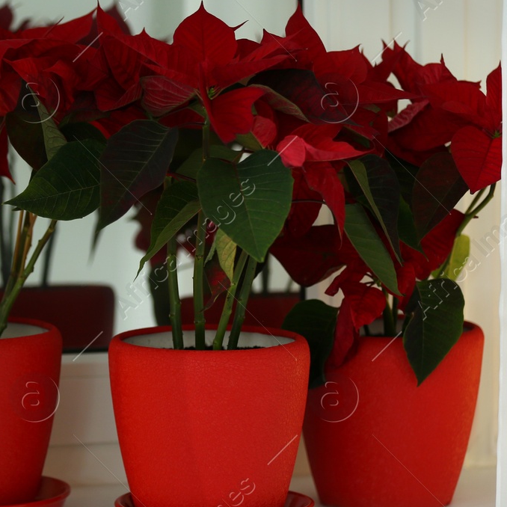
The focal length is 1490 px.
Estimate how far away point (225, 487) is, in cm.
103.9
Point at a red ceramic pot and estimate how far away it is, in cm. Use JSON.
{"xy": [209, 419], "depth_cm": 102.8}
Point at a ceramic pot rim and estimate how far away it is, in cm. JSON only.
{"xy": [247, 330], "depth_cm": 111.3}
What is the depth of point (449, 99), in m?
1.087
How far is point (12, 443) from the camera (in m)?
1.090
